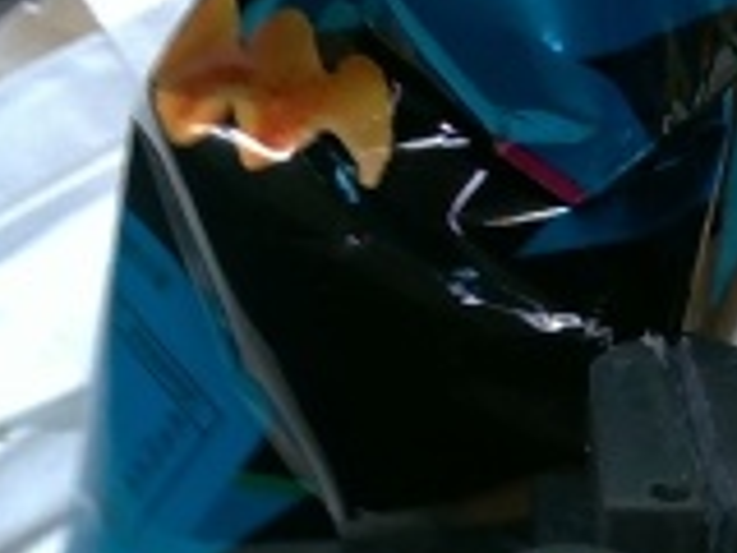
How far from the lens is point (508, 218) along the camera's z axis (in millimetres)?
110

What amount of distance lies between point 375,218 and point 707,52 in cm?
3.9

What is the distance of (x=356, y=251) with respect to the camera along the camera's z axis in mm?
112

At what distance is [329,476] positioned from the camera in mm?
127

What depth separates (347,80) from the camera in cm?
10.9

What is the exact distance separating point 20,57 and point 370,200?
0.336m

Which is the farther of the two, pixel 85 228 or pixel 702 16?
pixel 85 228

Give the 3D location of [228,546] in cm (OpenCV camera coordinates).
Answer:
(-1.9, 3.7, 14.1)

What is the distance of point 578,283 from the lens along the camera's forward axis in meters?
0.112

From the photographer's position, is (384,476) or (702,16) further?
(384,476)

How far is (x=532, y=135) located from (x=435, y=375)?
30mm

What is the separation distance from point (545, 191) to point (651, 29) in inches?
0.80

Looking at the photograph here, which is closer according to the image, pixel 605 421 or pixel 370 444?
pixel 605 421

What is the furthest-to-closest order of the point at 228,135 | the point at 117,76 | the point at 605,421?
the point at 117,76 → the point at 228,135 → the point at 605,421

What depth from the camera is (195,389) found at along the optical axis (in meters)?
0.130

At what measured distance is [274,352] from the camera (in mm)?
119

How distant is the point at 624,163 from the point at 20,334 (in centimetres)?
22.2

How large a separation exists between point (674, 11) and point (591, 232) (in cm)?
2.5

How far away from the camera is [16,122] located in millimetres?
301

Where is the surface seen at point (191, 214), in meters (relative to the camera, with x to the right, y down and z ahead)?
(-0.018, -0.006, 0.115)

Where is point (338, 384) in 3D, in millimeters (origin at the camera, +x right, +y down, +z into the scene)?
(-3, 13, 119)

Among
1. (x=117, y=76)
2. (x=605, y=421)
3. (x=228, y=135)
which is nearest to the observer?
(x=605, y=421)

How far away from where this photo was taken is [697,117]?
10.3 centimetres
